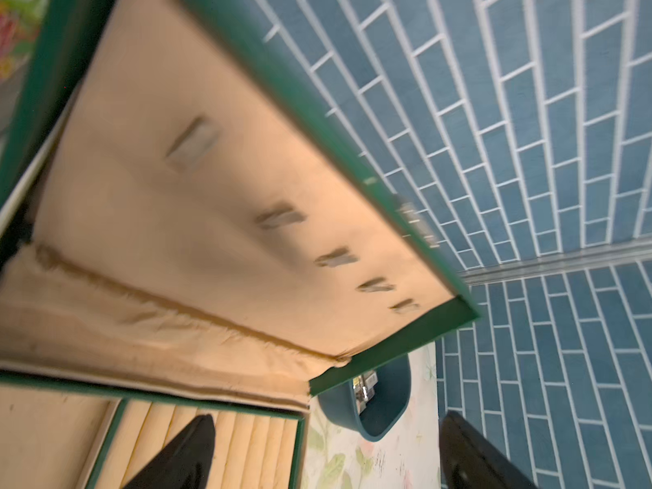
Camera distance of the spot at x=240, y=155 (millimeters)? 99 millimeters.
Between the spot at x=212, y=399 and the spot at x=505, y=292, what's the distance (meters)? 0.750 meters.
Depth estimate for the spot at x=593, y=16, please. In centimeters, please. 32.0 centimeters.
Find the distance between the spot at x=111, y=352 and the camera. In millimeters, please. 148 millimeters.
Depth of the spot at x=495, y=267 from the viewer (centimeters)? 74.4 centimeters.
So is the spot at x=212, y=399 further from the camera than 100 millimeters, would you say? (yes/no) Yes.
